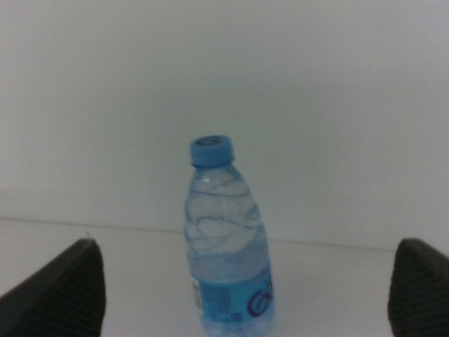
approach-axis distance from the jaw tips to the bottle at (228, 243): 21 centimeters
